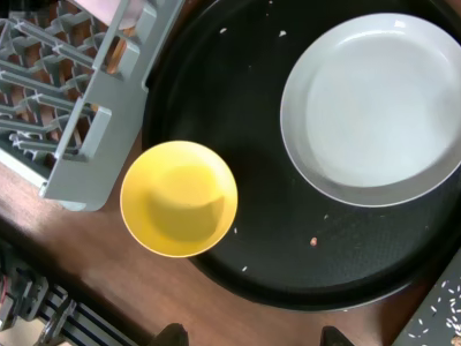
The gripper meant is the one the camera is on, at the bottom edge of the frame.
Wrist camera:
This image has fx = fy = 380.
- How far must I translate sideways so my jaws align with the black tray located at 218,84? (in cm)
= left 3.8
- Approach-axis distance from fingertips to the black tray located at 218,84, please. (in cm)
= 37.3
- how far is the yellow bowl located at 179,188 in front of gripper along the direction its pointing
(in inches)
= 12.8
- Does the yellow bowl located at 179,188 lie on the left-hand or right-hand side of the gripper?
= left
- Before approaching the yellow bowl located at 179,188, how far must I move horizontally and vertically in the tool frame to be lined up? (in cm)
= left 8.2 / down 8.8
